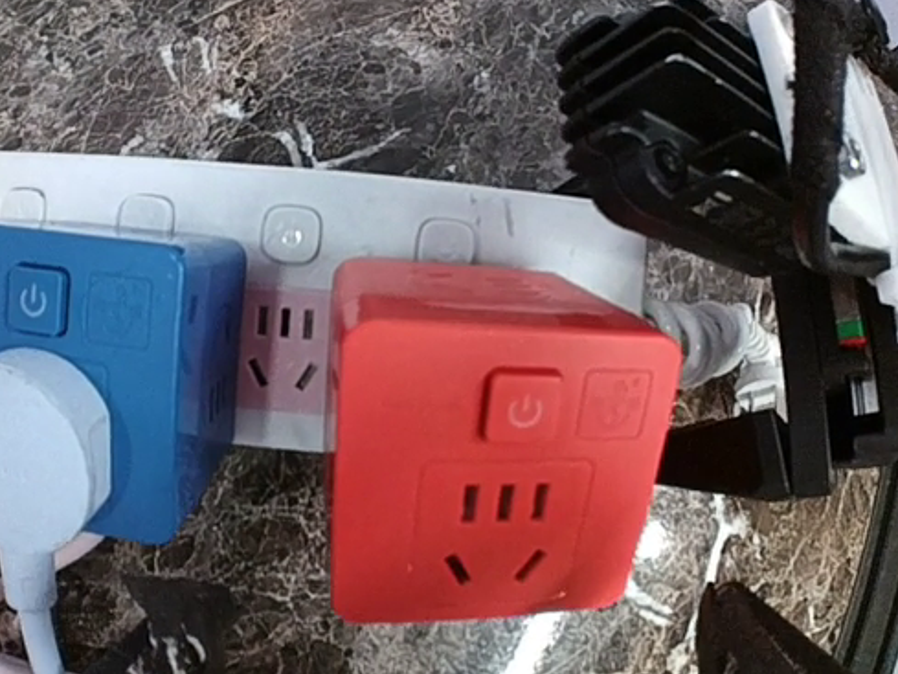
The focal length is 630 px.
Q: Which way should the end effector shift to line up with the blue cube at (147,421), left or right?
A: Left, I think.
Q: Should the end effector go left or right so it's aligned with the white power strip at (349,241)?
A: Left, as far as I can tell.
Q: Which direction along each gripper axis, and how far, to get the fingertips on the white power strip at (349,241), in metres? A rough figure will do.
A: You'd move 0.03 m left, 0.03 m up and 0.09 m forward.
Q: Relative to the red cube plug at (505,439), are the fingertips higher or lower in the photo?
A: The fingertips are lower in the photo.
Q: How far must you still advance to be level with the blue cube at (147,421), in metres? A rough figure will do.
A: Around 0.02 m forward.
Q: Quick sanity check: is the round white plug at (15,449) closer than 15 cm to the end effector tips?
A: yes
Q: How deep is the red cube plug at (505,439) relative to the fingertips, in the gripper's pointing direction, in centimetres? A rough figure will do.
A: 2 cm along the approach axis.
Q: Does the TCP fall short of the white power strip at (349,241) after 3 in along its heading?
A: yes
